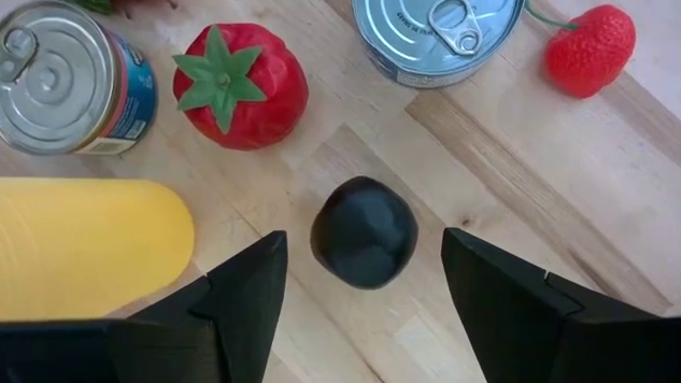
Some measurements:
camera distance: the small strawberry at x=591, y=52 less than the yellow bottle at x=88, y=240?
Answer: No
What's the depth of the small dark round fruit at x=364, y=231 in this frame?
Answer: Looking through the camera, the small dark round fruit at x=364, y=231 is about 162 mm away.
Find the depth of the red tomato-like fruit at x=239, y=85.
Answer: In camera coordinates, the red tomato-like fruit at x=239, y=85 has a depth of 160 mm.
